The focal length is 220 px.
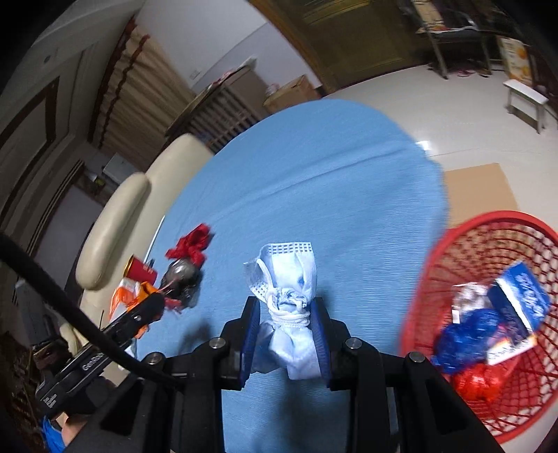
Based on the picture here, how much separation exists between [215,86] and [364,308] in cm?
217.5

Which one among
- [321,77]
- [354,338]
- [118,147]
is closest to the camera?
[354,338]

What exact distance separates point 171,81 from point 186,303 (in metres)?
3.122

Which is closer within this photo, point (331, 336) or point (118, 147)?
point (331, 336)

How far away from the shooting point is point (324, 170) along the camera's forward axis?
27.5 centimetres

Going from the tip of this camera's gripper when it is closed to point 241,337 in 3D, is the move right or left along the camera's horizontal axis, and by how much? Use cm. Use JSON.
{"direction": "left", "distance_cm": 1.8}

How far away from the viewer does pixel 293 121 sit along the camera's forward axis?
0.449 meters

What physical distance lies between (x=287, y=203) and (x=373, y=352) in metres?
0.243

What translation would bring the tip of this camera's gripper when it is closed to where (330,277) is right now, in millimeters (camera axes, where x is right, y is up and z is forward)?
(43, 8, 60)

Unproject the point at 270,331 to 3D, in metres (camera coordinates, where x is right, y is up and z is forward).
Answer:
(-0.006, -0.044, 0.104)

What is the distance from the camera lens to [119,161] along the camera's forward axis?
325.1 centimetres

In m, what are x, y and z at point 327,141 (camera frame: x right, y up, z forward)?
(0.073, 0.166, 0.309)

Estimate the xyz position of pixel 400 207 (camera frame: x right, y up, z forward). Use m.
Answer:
(0.110, 0.036, 0.177)

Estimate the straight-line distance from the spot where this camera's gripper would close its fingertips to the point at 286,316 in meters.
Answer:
0.027

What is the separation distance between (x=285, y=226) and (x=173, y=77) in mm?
3102

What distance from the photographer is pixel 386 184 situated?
7.83 inches

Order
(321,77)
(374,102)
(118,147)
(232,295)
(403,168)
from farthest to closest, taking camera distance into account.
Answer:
(118,147) → (321,77) → (374,102) → (232,295) → (403,168)

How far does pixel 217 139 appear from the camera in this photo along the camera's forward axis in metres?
2.143

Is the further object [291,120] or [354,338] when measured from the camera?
[291,120]

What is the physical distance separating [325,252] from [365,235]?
0.140ft

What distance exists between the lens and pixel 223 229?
37.0 centimetres

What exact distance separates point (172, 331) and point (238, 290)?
173mm

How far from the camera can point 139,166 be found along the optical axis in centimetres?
349.8

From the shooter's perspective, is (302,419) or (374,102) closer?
(302,419)

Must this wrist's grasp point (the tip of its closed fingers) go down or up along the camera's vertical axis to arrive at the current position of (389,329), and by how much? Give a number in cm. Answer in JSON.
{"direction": "down", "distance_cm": 2.6}

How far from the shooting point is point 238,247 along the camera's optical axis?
308 millimetres

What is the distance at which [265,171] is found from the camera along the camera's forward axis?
387mm
